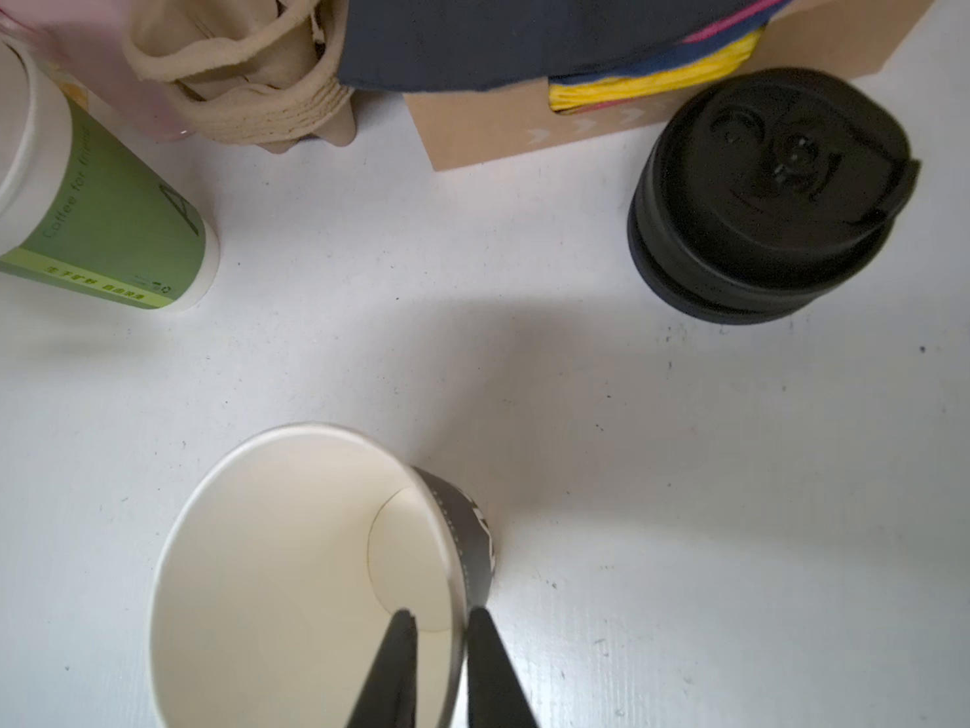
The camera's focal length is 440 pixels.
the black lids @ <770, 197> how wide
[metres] 0.085 m
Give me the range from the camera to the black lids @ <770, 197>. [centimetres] 15.7 cm
